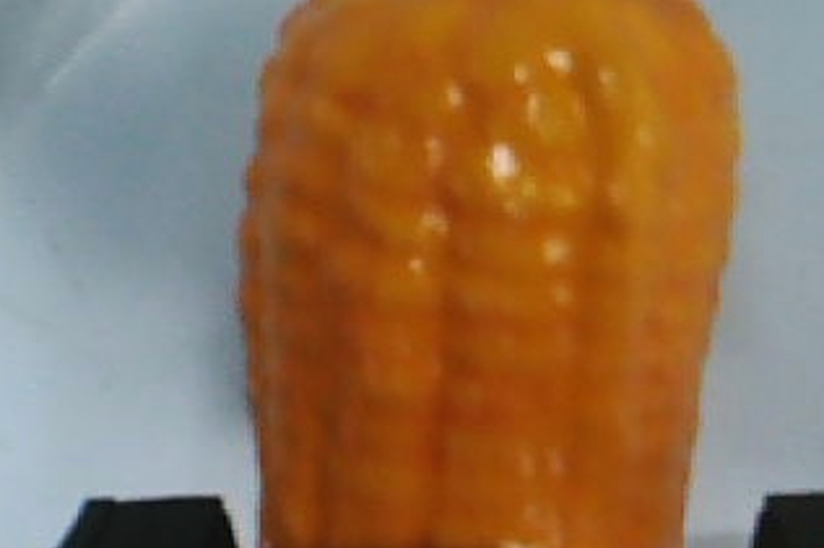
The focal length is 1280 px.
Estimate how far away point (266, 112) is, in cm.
11.0
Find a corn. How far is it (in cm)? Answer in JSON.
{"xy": [487, 216], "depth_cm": 9.9}
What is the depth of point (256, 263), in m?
0.112
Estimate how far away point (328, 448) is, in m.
0.106
